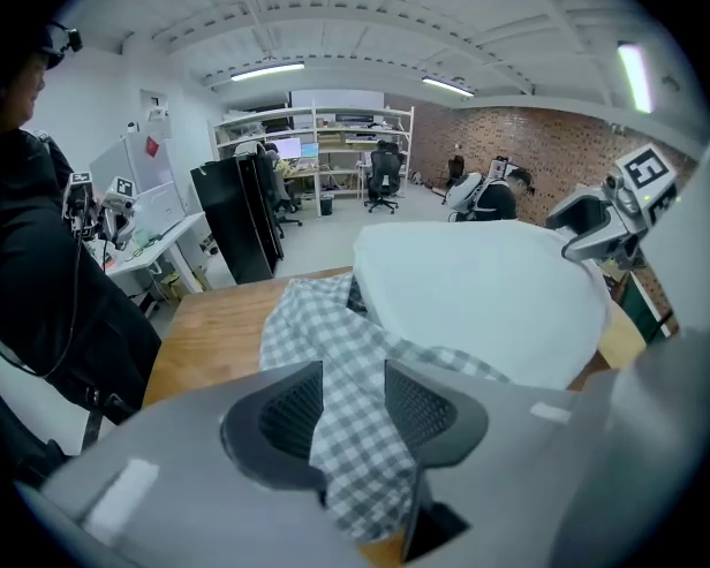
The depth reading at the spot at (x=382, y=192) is 2.62 m.
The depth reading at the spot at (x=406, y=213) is 2.84 m.
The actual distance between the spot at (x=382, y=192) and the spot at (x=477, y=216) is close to 1.71 m.
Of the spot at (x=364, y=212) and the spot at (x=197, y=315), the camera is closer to the spot at (x=197, y=315).
